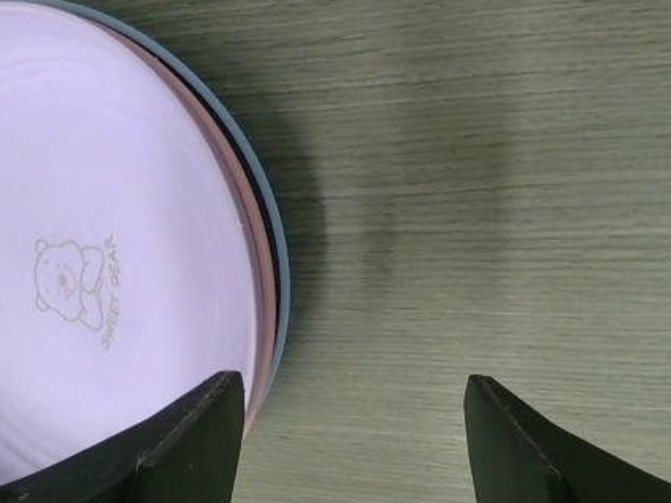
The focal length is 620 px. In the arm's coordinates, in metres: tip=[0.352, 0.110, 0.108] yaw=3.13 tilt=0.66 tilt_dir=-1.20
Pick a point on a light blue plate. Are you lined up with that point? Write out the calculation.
Light blue plate: pixel (76, 8)
Spot straight below the gripper: (422, 295)
Offset right in the picture ≈ -0.111 m
Offset up in the picture ≈ 0.098 m
Picture right, in the arm's axes = (cos(yaw), sin(yaw)) = (cos(3.13), sin(3.13)) = (-1.000, 0.012)
Picture up, in the arm's axes = (-sin(yaw), cos(yaw)) = (-0.012, -1.000)
Move = offset right × picture right + offset up × picture up = -0.111 × (-1.000, 0.012) + 0.098 × (-0.012, -1.000) = (0.110, -0.099) m
Goal = tip + move = (0.352, 0.110) + (0.110, -0.099) = (0.462, 0.011) m
Distance to move = √(0.110² + (-0.099)²) = 0.148 m
Lined up (within 0.02 m)? 0.148 ≥ 0.02, so no
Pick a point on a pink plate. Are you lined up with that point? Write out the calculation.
Pink plate: pixel (54, 278)
Spot straight below the gripper: (422, 295)
Offset right in the picture ≈ -0.151 m
Offset up in the picture ≈ -0.001 m
Picture right, in the arm's axes = (cos(yaw), sin(yaw)) = (cos(3.13), sin(3.13)) = (-1.000, 0.012)
Picture up, in the arm's axes = (-sin(yaw), cos(yaw)) = (-0.012, -1.000)
Move = offset right × picture right + offset up × picture up = -0.151 × (-1.000, 0.012) + (-0.001) × (-0.012, -1.000) = (0.151, -0.001) m
Goal = tip + move = (0.352, 0.110) + (0.151, -0.001) = (0.503, 0.109) m
Distance to move = √(0.151² + (-0.001)²) = 0.151 m
Lined up (within 0.02 m)? 0.151 ≥ 0.02, so no
